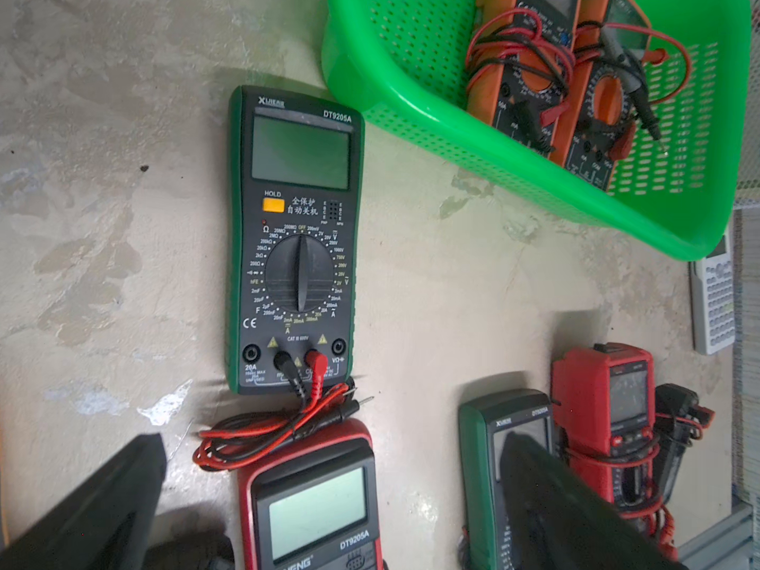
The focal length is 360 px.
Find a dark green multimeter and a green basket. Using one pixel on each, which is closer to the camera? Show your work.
Dark green multimeter: pixel (296, 239), depth ≈ 21.1 cm
Green basket: pixel (448, 123), depth ≈ 16.7 cm
Depths: 16.7 < 21.1
Closer: green basket
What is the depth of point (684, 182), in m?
0.30
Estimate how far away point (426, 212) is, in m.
0.28
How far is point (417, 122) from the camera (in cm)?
16.5
